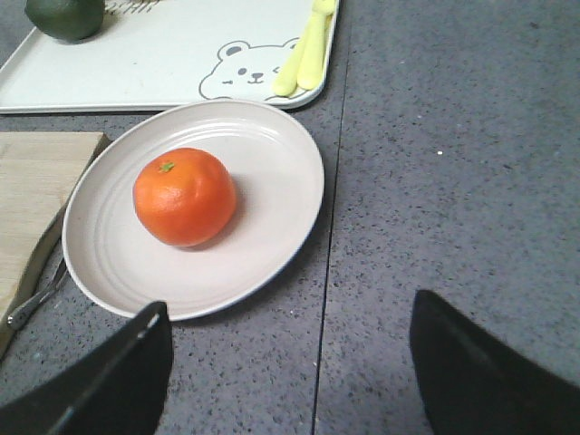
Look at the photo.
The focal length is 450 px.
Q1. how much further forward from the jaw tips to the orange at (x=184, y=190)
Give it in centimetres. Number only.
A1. 18.2

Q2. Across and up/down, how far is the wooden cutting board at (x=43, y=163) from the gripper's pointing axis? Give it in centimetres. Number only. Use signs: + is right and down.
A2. (-22.5, 3.4)

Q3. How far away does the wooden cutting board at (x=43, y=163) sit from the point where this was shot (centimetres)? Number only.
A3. 40.5

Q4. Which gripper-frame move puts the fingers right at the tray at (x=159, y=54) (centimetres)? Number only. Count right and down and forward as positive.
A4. (-14.5, -5.5, 41.9)

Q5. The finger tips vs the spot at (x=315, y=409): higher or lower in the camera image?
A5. higher

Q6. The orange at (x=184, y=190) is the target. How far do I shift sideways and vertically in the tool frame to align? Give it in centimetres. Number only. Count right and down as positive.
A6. (-7.2, 2.3)

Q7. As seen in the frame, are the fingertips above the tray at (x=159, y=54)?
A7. no

